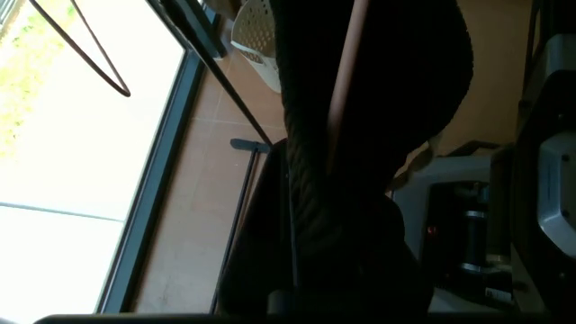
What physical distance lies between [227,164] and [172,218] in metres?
0.32

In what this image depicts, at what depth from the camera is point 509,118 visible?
1.09m

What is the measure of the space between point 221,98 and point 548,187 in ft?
4.13

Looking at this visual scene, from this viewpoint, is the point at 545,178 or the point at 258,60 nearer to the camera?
the point at 545,178

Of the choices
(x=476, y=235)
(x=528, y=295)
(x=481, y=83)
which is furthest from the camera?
(x=481, y=83)

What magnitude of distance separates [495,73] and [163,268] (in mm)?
1546

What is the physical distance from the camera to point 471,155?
0.86 m

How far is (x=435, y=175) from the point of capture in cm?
86.8

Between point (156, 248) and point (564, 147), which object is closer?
point (564, 147)

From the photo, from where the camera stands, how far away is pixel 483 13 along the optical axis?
123.8 centimetres

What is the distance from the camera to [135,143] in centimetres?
127.0

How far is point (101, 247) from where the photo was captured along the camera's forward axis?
3.840 feet

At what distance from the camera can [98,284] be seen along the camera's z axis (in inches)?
45.70

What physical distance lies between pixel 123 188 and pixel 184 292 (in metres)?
0.51

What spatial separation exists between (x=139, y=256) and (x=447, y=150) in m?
1.27

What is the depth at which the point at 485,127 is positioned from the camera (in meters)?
1.10

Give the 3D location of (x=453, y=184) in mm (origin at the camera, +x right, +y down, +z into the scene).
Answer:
(491, 66, 851)

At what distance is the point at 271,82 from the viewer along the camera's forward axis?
49.35 inches

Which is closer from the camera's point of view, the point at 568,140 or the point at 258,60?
the point at 568,140

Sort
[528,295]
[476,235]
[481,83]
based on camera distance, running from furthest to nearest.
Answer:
[481,83], [476,235], [528,295]

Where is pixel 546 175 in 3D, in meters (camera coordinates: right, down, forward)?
(0.296, 0.014, 0.327)

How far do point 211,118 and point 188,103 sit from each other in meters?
0.14

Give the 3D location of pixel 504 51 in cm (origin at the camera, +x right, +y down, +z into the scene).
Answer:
(88.9, -45.0, 117.2)
